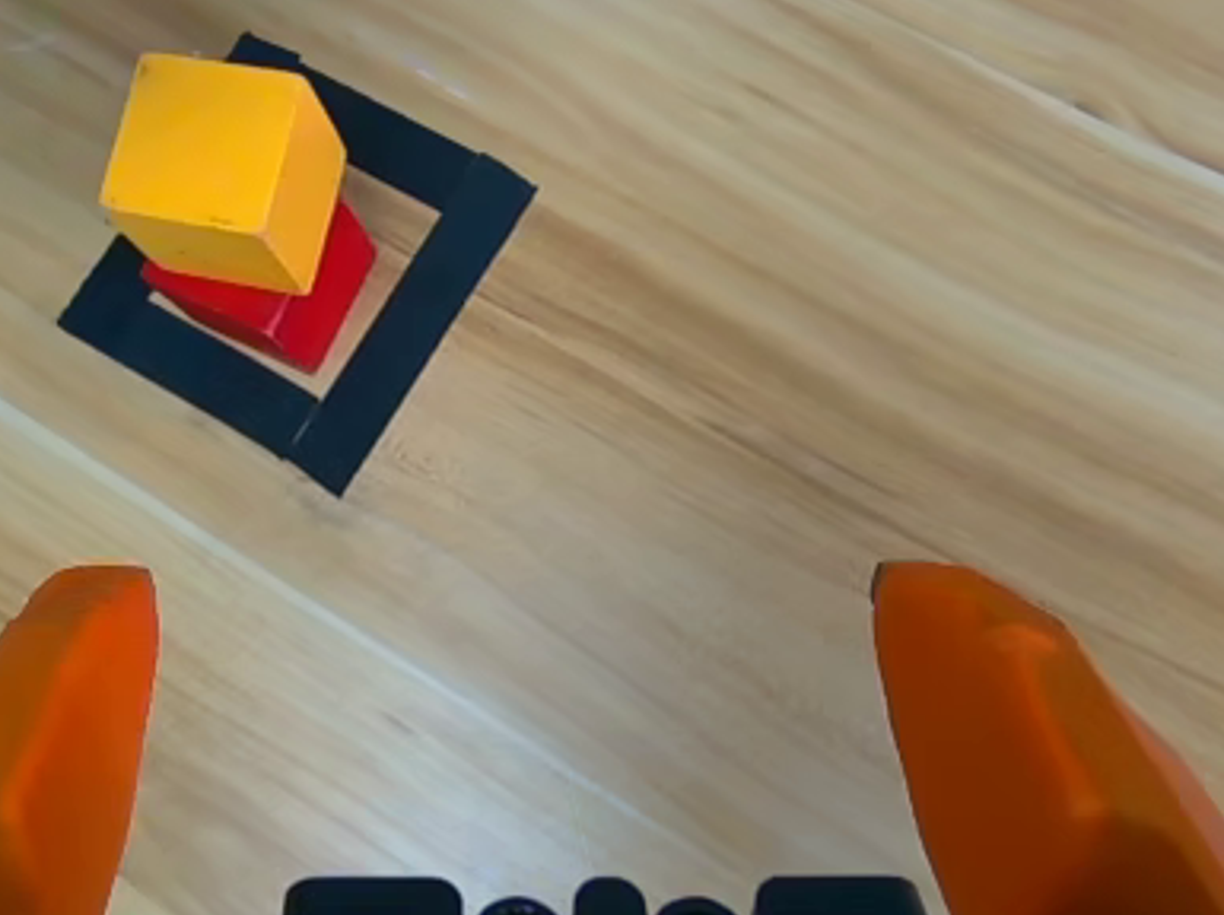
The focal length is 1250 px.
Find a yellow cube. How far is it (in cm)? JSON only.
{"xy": [230, 160], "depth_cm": 27.2}
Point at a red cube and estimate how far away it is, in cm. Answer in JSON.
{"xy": [294, 328], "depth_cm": 32.6}
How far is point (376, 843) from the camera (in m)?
0.328
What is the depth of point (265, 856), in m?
0.332
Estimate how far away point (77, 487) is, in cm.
35.5
